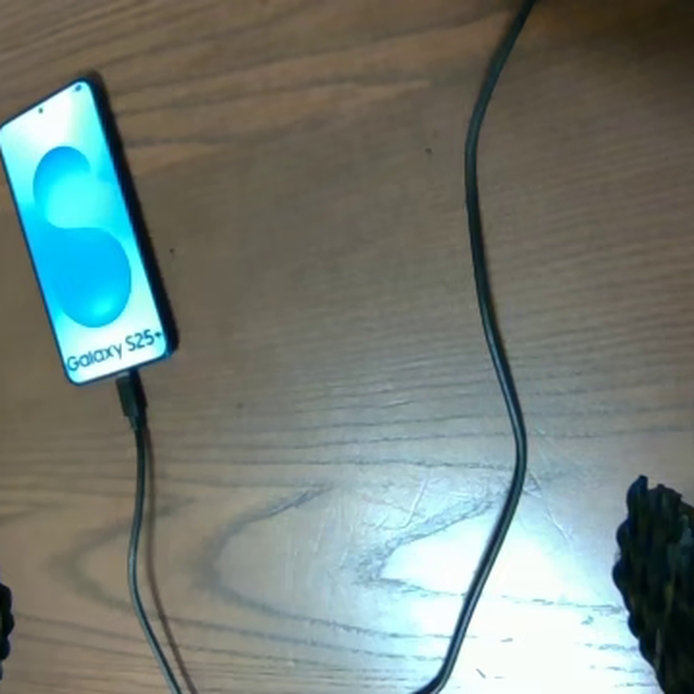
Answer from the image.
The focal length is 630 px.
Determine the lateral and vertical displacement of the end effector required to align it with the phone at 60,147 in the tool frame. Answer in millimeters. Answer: You'd move 127 mm to the left and 27 mm up.
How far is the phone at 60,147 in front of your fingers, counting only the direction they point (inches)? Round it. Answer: That'd be 11 in.
